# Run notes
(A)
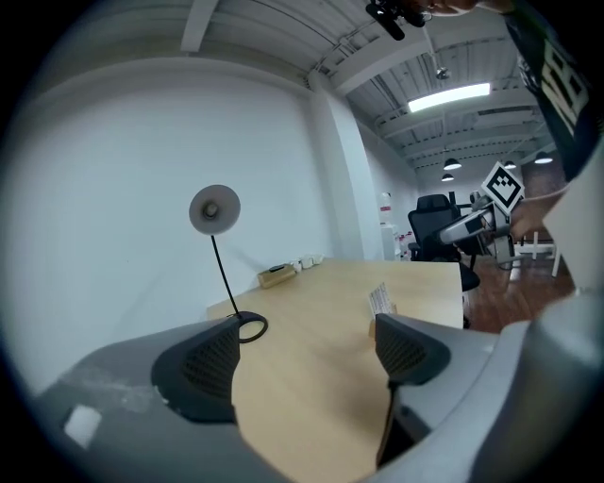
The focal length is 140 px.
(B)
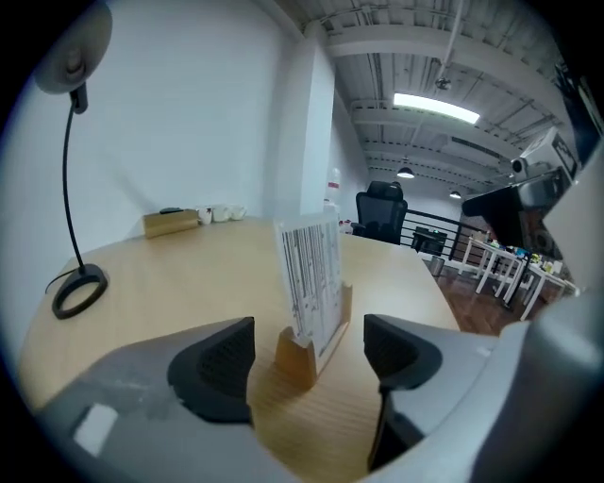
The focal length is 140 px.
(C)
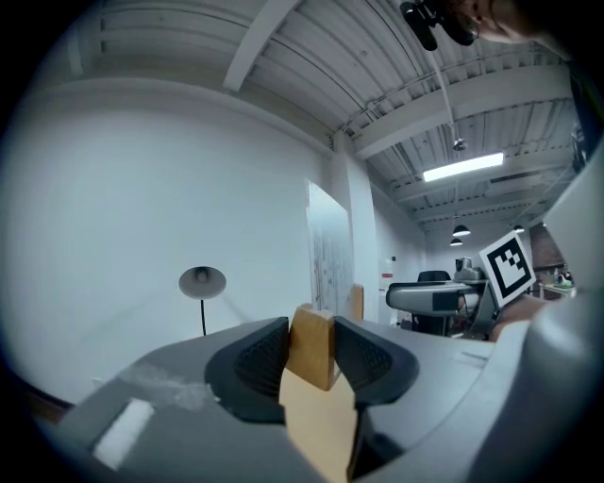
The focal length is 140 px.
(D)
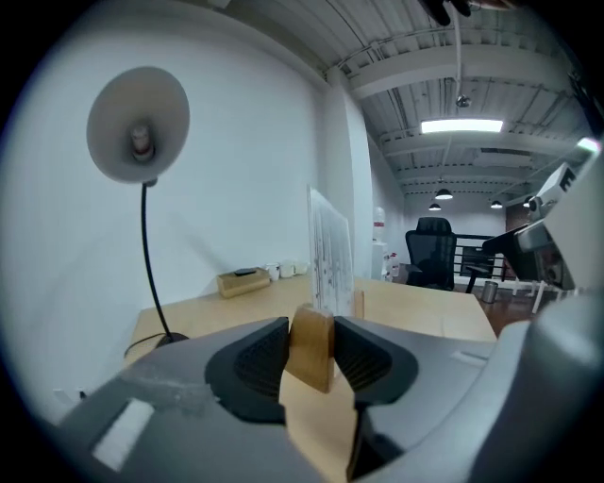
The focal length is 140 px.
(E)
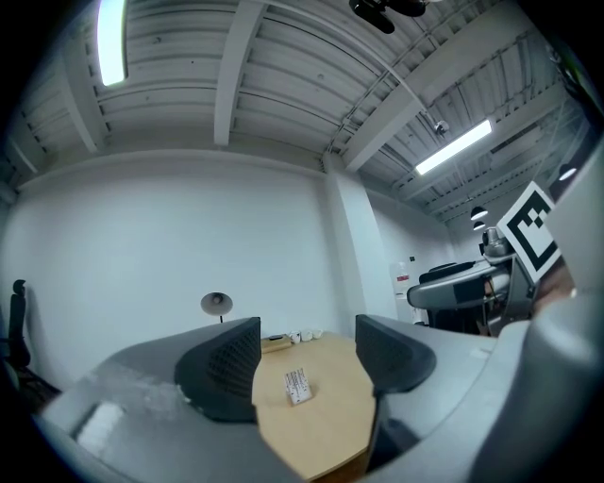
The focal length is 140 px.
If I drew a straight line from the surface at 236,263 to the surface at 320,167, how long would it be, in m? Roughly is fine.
1.61
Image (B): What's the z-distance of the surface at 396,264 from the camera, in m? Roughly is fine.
0.37
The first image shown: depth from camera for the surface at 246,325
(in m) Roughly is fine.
0.49
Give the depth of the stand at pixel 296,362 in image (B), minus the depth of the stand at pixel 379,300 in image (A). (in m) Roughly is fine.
-0.23
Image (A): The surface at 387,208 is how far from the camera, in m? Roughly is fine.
1.76
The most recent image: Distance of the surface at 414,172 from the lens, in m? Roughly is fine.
2.21
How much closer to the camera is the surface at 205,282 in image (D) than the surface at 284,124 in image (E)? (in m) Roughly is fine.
0.81
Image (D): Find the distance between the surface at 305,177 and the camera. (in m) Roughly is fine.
1.00
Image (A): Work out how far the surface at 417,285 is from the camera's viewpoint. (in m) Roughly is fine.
0.48
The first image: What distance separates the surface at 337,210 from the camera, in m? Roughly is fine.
1.41
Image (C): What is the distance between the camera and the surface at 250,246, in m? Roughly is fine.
0.95
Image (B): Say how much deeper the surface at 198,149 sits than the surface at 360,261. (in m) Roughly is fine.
0.17
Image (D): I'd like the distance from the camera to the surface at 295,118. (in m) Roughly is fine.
0.88
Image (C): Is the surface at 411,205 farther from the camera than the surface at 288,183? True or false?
true
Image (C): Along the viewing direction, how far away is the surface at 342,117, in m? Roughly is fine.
1.36
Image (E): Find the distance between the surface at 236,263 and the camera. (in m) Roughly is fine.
1.08
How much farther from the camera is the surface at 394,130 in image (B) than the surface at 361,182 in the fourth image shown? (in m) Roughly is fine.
1.45
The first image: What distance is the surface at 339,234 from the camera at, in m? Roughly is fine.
1.46
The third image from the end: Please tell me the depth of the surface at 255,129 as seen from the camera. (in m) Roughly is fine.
1.04
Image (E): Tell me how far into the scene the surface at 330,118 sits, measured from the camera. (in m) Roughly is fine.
1.35
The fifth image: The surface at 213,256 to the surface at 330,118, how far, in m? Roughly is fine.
1.91
